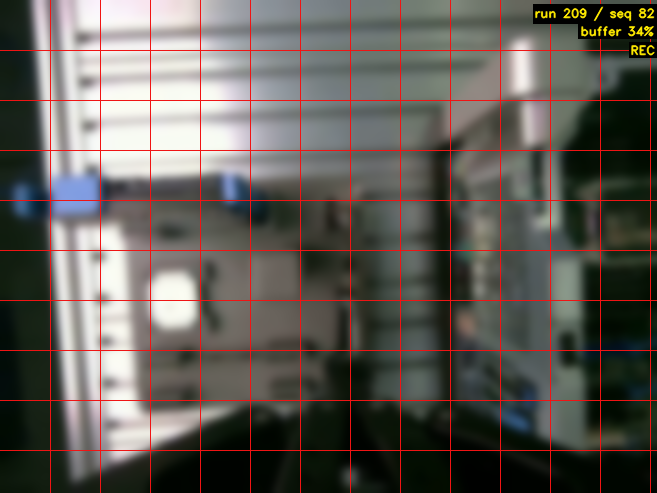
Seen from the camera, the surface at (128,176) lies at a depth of 37.2 centimetres.
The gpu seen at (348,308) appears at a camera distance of 30.0 centimetres.
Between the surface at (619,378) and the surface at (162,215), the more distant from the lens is the surface at (619,378).
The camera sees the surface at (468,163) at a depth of 32.3 centimetres.
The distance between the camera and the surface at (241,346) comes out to 37.2 centimetres.
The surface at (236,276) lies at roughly 37.0 centimetres from the camera.
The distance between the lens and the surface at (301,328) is 37.5 centimetres.
